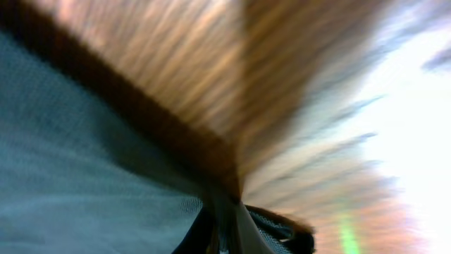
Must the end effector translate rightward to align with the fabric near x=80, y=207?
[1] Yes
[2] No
[2] No
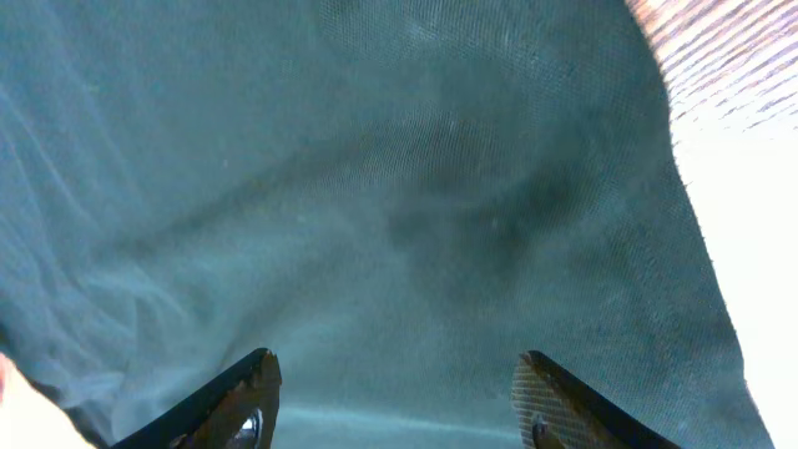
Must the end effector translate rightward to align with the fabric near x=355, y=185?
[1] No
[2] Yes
[1] No
